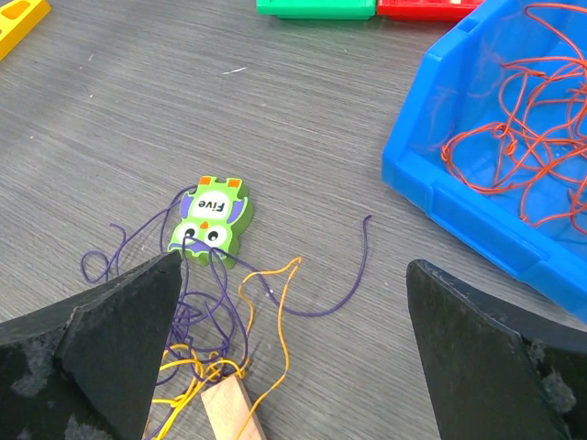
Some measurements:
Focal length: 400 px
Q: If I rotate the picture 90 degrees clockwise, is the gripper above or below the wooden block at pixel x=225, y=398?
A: below
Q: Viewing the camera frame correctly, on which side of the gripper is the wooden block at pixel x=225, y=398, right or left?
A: left
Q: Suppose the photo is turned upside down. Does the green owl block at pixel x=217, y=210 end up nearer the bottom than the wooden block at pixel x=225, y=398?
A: yes
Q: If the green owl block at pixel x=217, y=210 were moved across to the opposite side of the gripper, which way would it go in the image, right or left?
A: right
